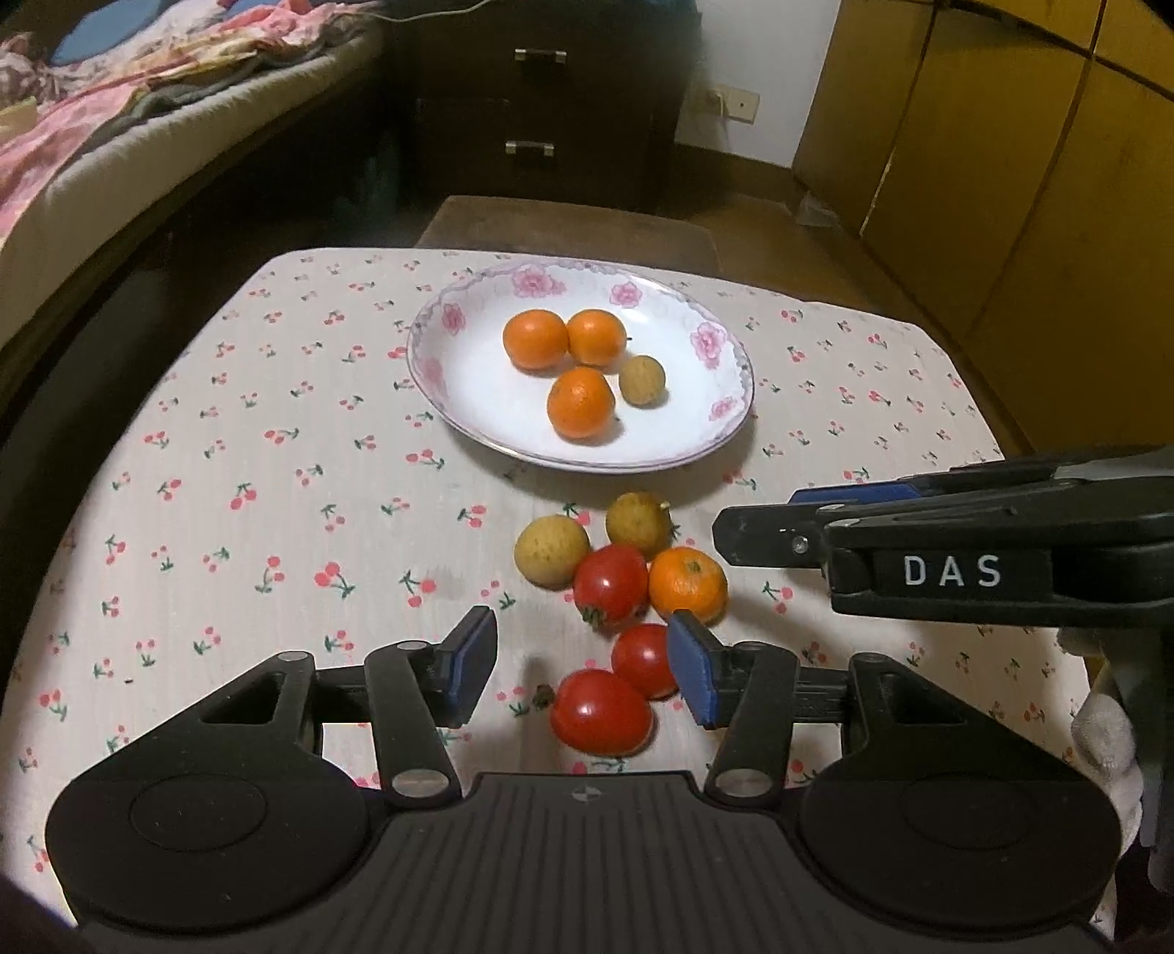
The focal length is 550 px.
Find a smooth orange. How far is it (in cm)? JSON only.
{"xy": [532, 336], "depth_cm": 28.6}
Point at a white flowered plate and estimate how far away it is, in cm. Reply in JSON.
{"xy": [458, 362], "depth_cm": 29.1}
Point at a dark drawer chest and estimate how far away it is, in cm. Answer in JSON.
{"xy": [556, 100], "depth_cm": 83.0}
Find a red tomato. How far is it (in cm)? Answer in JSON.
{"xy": [596, 713], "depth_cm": 17.2}
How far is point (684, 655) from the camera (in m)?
0.126
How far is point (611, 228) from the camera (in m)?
0.488
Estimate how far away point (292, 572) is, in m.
0.210
